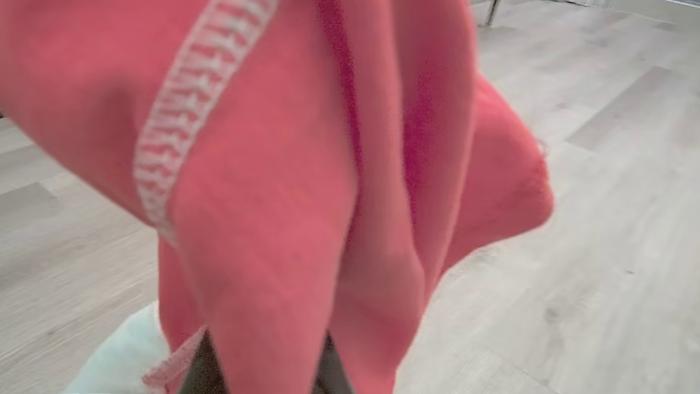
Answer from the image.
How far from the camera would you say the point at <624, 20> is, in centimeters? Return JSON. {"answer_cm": 338.8}
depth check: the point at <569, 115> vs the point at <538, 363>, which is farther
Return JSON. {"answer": "point at <569, 115>"}
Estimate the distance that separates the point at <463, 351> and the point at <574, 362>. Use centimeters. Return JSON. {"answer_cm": 17.7}
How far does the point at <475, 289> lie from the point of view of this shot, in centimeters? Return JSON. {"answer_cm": 94.3}
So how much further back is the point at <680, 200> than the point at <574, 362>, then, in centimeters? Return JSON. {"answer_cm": 54.2}
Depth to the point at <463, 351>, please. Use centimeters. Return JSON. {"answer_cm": 81.2}
